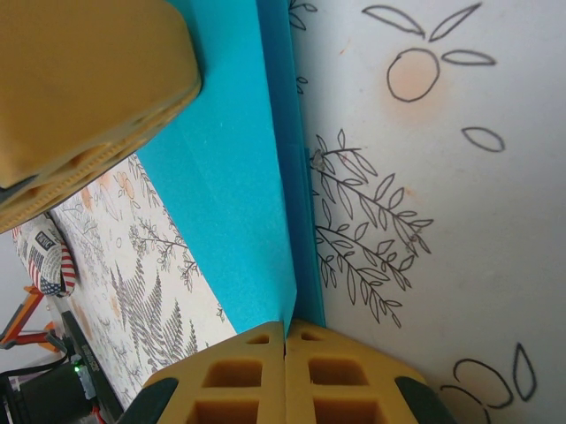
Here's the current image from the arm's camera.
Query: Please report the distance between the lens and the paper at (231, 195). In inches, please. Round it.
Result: 4 inches
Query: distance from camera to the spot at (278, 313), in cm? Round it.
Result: 9 centimetres
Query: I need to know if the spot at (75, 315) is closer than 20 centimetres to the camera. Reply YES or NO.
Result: NO
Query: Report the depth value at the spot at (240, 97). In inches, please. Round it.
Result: 3 inches
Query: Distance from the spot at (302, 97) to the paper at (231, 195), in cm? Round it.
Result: 4 centimetres
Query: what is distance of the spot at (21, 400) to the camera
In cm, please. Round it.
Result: 35 centimetres
